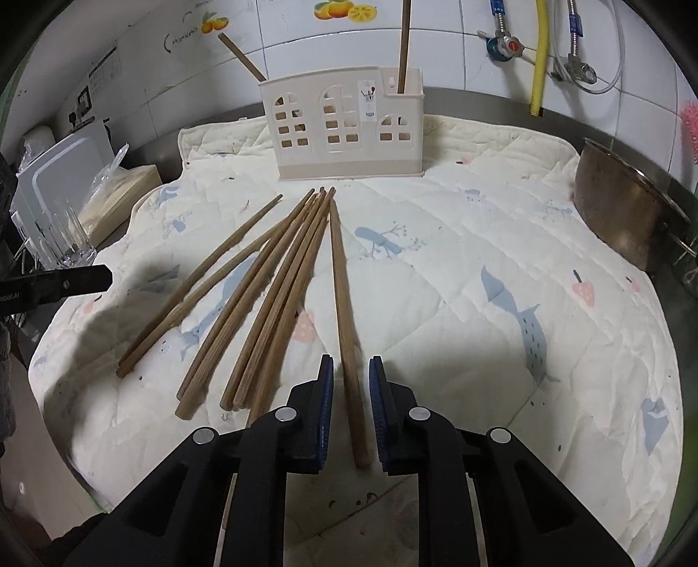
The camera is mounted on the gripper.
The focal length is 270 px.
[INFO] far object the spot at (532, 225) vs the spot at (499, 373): the spot at (532, 225)
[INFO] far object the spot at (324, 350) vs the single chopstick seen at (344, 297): the single chopstick seen at (344, 297)
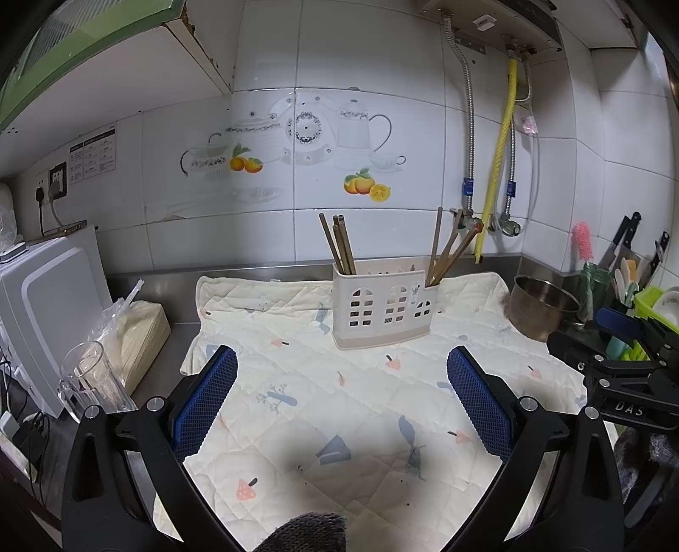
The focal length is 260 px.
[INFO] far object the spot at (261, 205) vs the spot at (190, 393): the spot at (261, 205)
